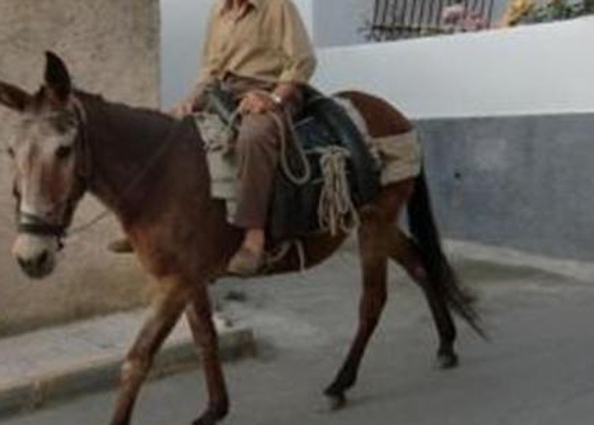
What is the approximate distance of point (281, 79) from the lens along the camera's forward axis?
15.2 ft

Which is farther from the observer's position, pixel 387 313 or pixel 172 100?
pixel 172 100

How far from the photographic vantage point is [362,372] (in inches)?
216

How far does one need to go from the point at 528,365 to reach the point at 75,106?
294 centimetres

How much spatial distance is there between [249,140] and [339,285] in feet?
11.5

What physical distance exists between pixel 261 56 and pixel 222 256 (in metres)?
1.06

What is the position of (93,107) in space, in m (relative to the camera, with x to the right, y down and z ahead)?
(-0.86, -0.44, 3.97)

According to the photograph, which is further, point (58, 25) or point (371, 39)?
point (371, 39)

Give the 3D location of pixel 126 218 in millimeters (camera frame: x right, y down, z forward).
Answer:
(-743, 27, 4142)

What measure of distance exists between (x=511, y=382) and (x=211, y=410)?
1599mm

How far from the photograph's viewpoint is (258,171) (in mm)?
4302

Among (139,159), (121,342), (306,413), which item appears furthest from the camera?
(121,342)

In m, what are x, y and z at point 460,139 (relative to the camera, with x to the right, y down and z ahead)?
(1.38, -0.63, 8.34)

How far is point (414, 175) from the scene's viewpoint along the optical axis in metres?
5.37

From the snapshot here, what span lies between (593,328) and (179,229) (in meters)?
2.99

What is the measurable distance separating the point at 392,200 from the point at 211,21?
4.53 feet

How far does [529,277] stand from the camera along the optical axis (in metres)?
7.46

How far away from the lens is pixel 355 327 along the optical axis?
6.43 metres

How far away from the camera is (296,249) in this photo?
477 cm

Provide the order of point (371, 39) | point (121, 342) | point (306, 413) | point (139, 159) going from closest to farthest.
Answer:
point (139, 159) < point (306, 413) < point (121, 342) < point (371, 39)

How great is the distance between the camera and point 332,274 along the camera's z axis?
318 inches

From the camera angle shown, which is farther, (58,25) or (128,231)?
(58,25)

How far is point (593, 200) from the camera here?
745 cm
